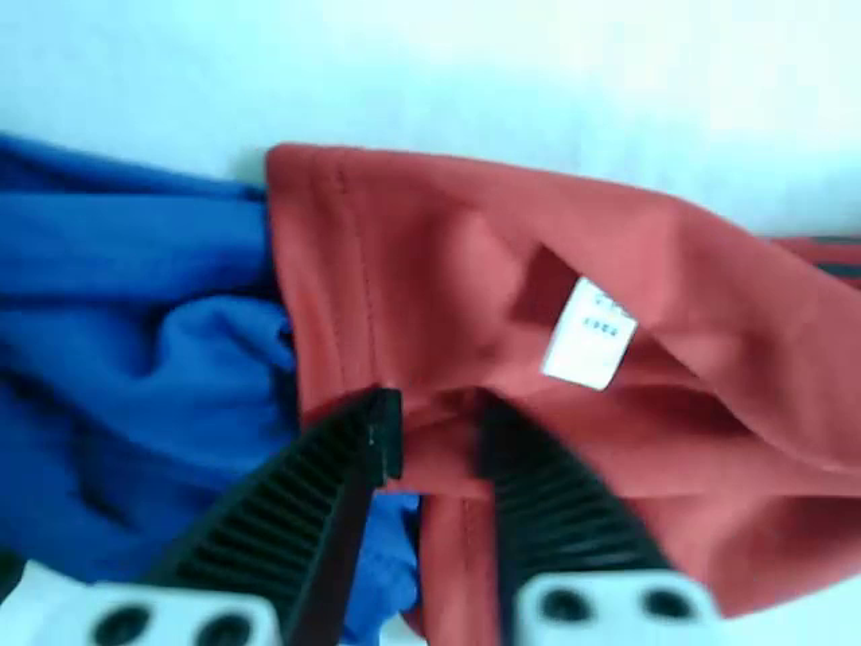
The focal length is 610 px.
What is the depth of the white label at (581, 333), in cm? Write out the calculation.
Actual size ≈ 1.6 cm
Opposite edges: (557, 322), (623, 354)
Apparent size = √((623 - 557)² + (354 - 322)²) = 73 px
Depth = focal length × actual size / apparent size = 610 × 1.6 / 73 = 13.4 cm
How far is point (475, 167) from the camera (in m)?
0.109
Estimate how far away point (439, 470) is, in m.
0.126
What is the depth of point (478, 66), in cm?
11.2
